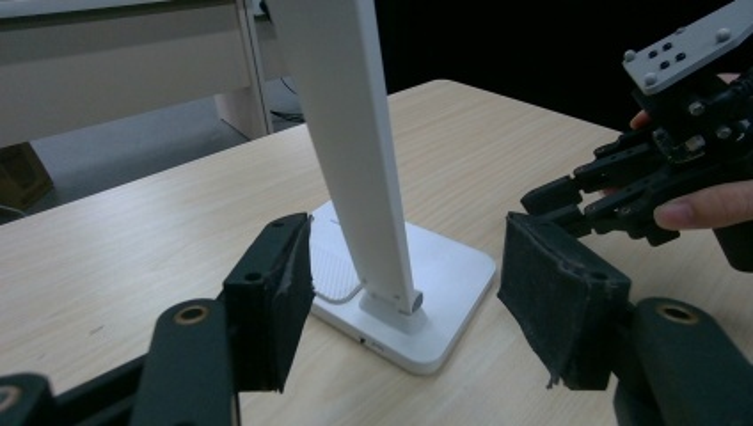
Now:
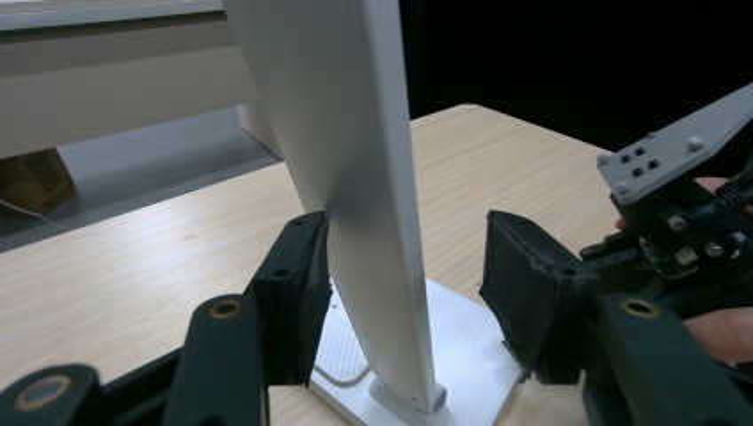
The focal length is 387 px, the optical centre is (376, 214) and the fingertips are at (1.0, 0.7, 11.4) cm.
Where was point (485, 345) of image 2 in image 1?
[461, 272]
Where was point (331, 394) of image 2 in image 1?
[328, 311]
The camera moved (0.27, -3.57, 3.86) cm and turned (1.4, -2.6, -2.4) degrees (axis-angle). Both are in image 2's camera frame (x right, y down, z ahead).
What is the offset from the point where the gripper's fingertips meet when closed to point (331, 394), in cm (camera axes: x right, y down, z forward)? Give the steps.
Same point in image 1: (328, 311)
Lens distortion: small
Without the rotation = (328, 311) rotated by (-1.4, 2.6, 2.4) degrees = (341, 319)
Shift in y = 319 - 394 = -75 px
Pixels from centre = 319 - 214 = 105 px
Depth = (focal length * move down - pixels from centre * move ahead) / shift = (387 * (-3.57) - 105 * 3.86) / (-75) = (-1381.59 - 405.3) / (-75) = -1786.89 / (-75) = 23.8 cm
Right of the camera ≈ -2.8 cm
Down from the camera ≈ 11.2 cm
Offset = (right, down, depth) - fingertips = (-2.8, 11.2, 23.8) - (1.0, 0.7, 11.4) = (-3.8, 10.5, 12.4) cm
If I closed now, would that point be between the fingertips? no
